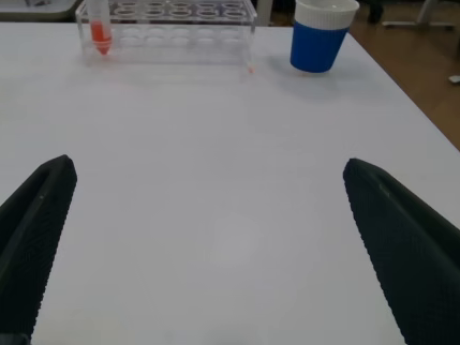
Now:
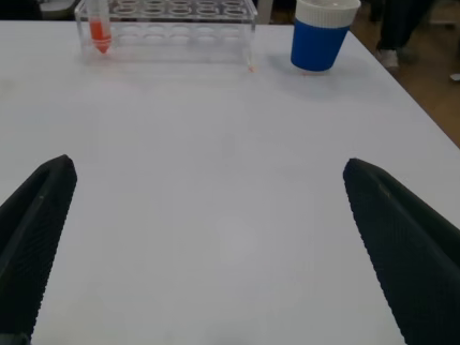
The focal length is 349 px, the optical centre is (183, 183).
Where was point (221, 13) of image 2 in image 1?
[221, 15]
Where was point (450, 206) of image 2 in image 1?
[448, 206]
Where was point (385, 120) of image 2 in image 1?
[384, 121]
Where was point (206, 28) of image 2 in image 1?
[206, 30]
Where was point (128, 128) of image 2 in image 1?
[128, 128]
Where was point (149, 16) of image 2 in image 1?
[149, 18]
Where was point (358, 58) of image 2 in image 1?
[357, 60]
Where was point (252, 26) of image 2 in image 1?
[252, 28]
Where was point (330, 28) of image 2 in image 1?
[329, 30]
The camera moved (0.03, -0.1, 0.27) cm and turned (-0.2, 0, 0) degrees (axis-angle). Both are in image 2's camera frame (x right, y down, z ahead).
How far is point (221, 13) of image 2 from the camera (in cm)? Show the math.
Match in image 1: (221, 15)
Lens distortion: small
Without the rotation = (221, 15) rotated by (0.2, 0, 0) degrees = (221, 13)
Shift in x = 221 - 221 = 0 px, too small to triangulate
Estimated depth ≈ 47.0 cm
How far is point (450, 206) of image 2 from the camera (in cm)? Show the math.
Match in image 1: (448, 206)
Lens distortion: small
Without the rotation = (448, 206) rotated by (0.2, 0, 0) degrees = (448, 205)
Shift in x = 448 - 450 = -2 px, too small to triangulate
Estimated depth ≈ 30.7 cm
